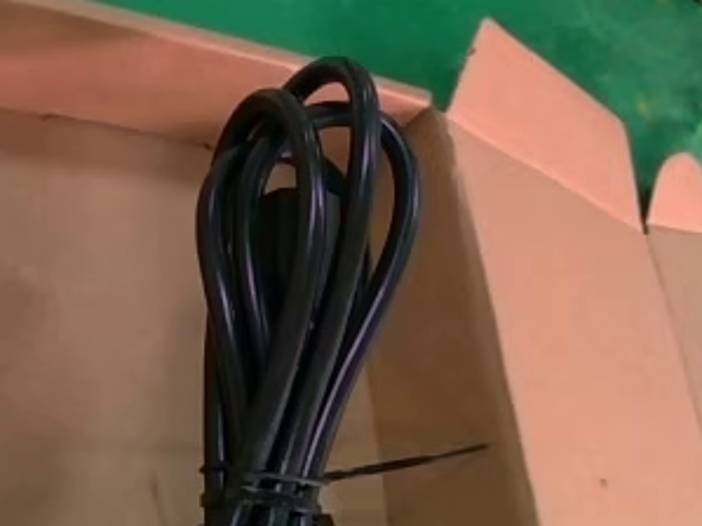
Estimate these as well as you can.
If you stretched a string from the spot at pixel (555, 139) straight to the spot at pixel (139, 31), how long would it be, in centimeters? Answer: I'd say 18.7 cm.
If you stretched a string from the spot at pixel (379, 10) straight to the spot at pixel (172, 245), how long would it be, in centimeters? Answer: I'd say 16.4 cm.
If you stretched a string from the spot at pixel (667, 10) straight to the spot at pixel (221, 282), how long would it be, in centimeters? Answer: I'd say 47.0 cm.
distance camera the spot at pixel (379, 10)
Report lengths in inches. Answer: Around 15.6 in.
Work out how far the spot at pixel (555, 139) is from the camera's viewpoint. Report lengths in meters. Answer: Roughly 0.375 m from the viewpoint.
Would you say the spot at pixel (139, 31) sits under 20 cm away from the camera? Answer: nope
